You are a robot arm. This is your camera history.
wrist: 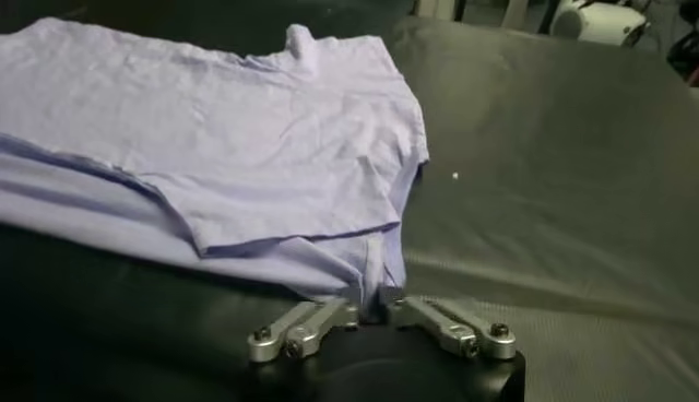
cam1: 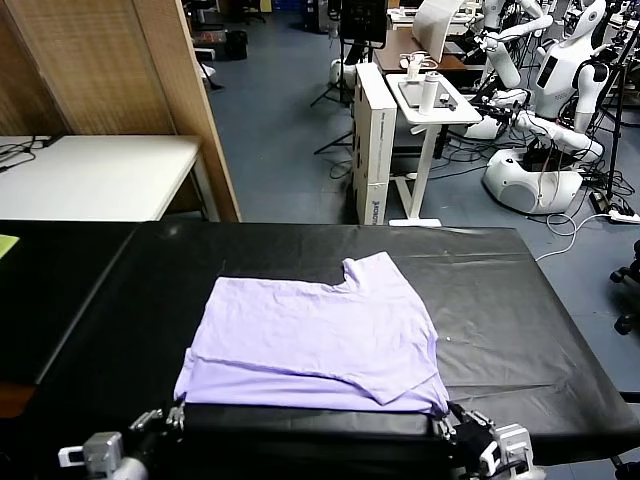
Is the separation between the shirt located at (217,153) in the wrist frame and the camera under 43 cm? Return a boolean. True
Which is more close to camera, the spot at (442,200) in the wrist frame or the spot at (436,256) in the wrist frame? The spot at (436,256) in the wrist frame is nearer.
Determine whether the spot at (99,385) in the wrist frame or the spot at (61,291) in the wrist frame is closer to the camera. The spot at (99,385) in the wrist frame is nearer the lens.
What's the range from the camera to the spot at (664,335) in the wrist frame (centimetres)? It's about 23.5 cm away.
